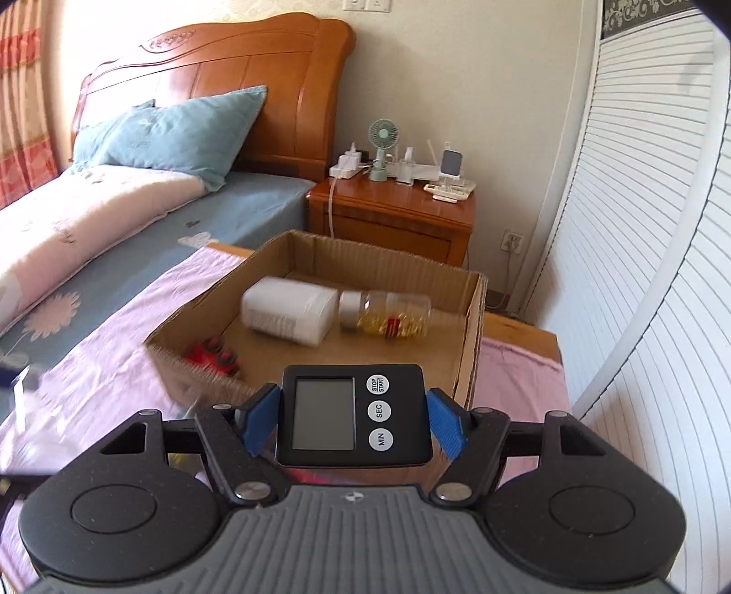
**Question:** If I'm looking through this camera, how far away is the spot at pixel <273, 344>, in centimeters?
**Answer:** 33.6 centimeters

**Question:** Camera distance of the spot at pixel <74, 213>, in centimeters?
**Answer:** 58.4 centimeters

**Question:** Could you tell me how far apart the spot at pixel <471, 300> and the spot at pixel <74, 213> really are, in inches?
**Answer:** 34.0 inches

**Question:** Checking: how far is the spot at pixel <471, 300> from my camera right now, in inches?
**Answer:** 15.5 inches

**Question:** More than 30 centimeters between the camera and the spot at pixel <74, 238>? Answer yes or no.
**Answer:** Yes

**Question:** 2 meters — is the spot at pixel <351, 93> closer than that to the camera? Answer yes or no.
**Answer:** Yes

